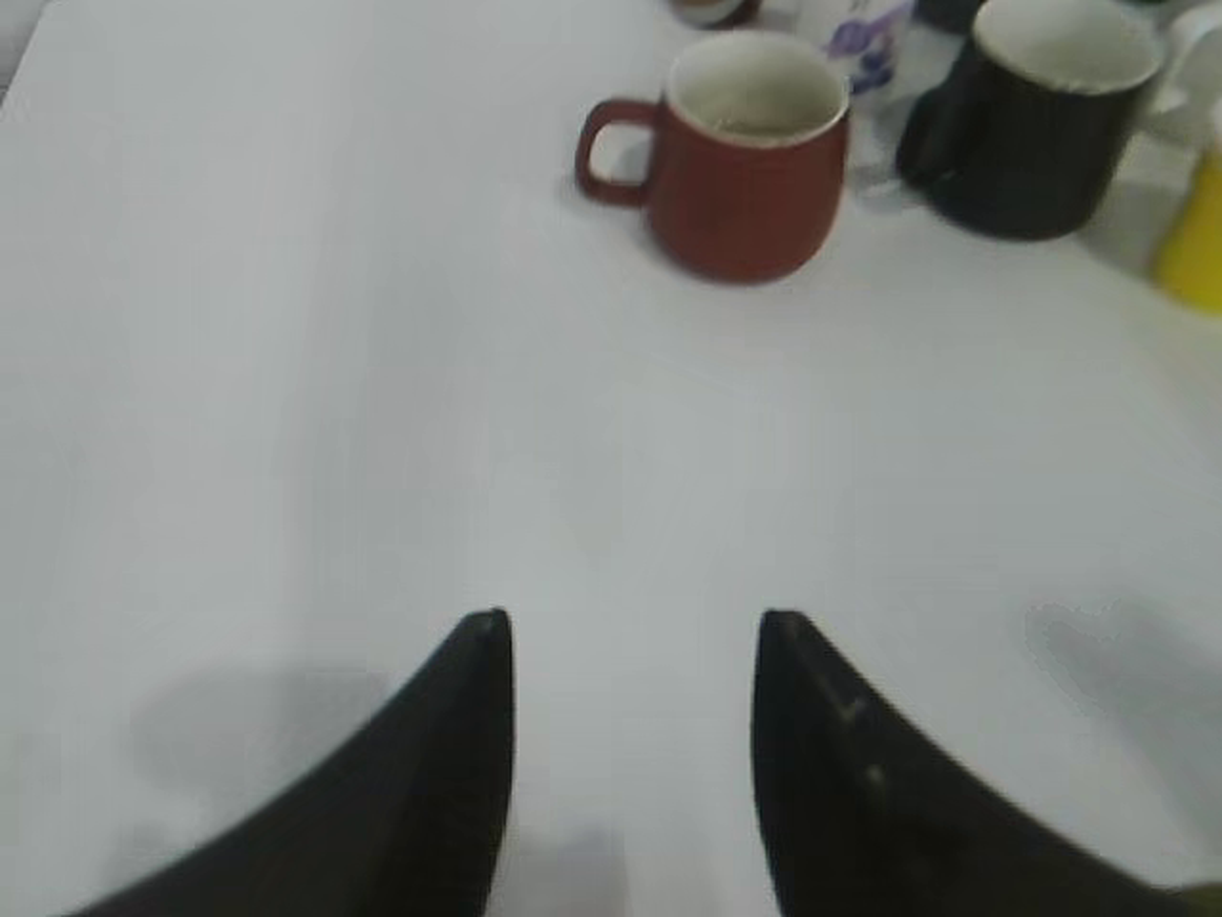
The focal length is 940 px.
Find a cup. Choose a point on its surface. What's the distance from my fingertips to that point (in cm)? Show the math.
Where the fingertips would meet: at (632, 704), depth ~ 12.0 cm
Cup: at (722, 214), depth ~ 40.1 cm
Forward = object depth - fingertip depth = 40.1 - 12.0 = 28.1 cm
Right of the fingertips ~ 4.5 cm
Down from the fingertips ~ -12.6 cm
Straight-line distance = sqrt(forward**2 + right**2 + down**2) = sqrt(28.1**2 + 4.5**2 + (-12.6)**2) = 31.1 cm
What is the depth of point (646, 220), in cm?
46.2
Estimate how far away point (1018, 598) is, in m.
0.34
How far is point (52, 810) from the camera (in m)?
0.29
